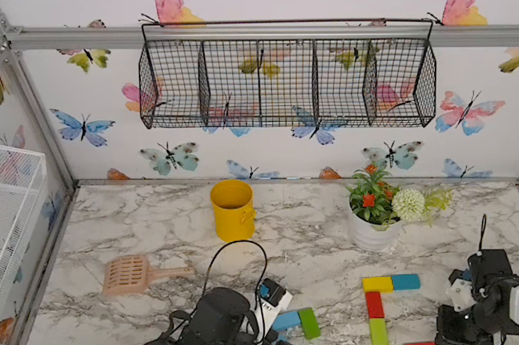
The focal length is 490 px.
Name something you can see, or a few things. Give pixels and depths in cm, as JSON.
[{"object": "pink plastic scoop", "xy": [125, 274], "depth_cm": 103.7}, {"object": "yellow cup", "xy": [233, 203], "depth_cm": 104.3}]
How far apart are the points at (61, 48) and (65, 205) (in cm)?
41.3
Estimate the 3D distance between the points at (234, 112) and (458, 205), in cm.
58.3
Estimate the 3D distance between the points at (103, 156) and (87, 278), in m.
0.327
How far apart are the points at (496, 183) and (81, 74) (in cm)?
101.6
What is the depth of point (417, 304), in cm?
101.0
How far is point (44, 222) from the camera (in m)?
1.187
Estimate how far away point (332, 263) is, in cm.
108.4
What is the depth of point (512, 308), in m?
0.686
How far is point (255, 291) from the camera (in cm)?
70.0
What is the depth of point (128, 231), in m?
1.138
